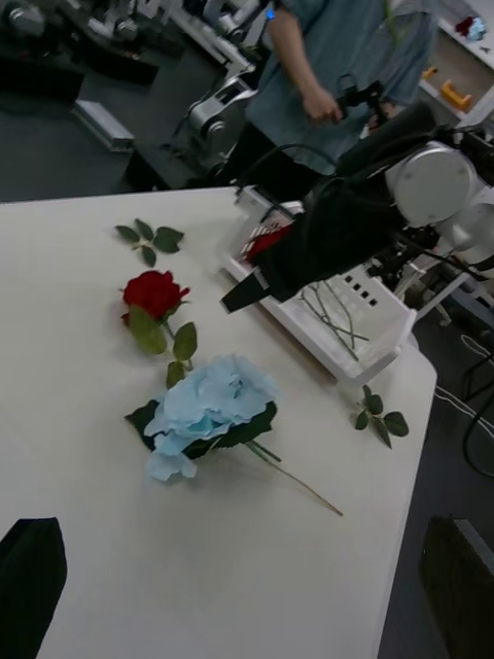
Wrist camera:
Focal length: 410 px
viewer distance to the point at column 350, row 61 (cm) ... 122.8
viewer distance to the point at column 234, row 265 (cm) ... 72.9
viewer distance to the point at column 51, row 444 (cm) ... 38.7
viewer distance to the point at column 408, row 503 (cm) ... 62.1
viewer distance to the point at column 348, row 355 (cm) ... 80.4
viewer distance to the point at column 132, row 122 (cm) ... 296.2
